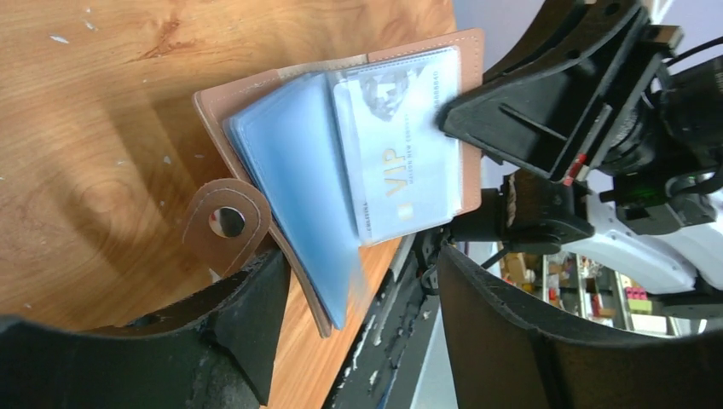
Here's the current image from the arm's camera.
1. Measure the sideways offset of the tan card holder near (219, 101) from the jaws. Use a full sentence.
The sideways correction needed to align the end effector with the tan card holder is 5.0 cm to the left.
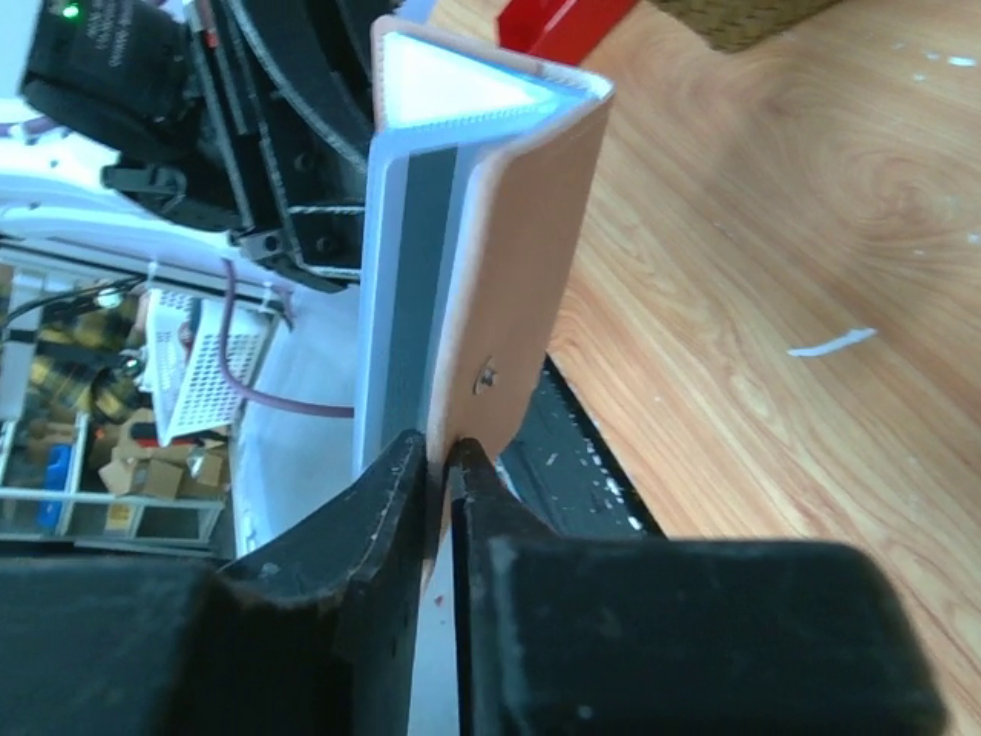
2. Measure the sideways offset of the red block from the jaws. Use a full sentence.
The sideways correction needed to align the end effector with the red block is 6.9 cm to the right.
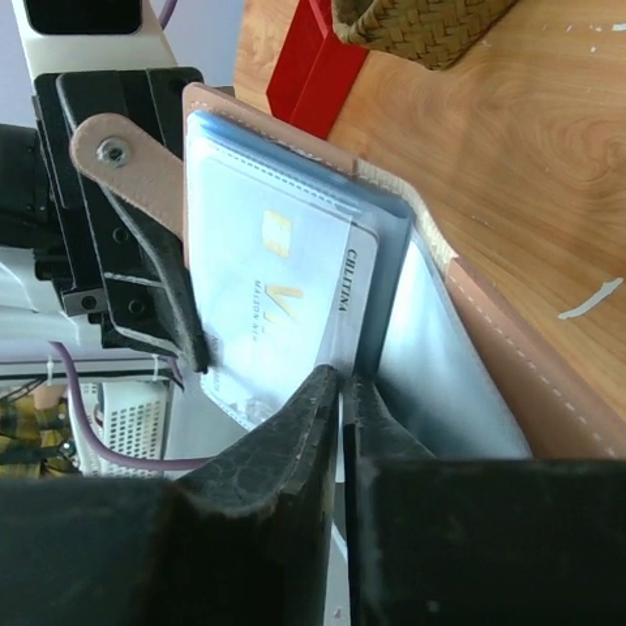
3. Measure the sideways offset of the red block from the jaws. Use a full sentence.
The sideways correction needed to align the end effector with the red block is 2.6 cm to the left.
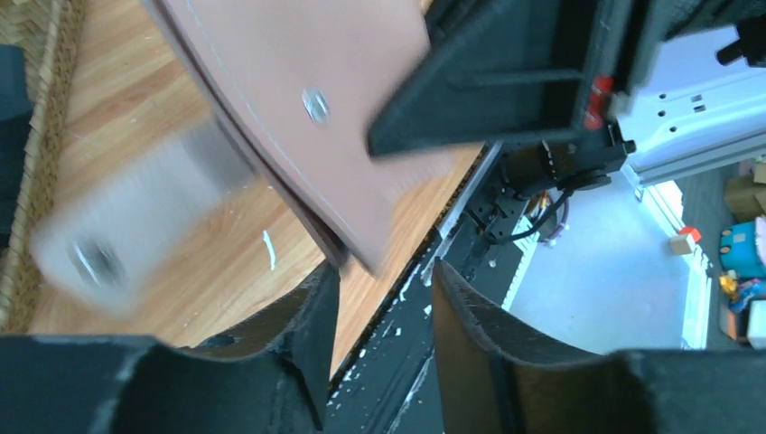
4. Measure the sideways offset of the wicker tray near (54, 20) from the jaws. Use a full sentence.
The sideways correction needed to align the end effector with the wicker tray is 19.4 cm to the left.
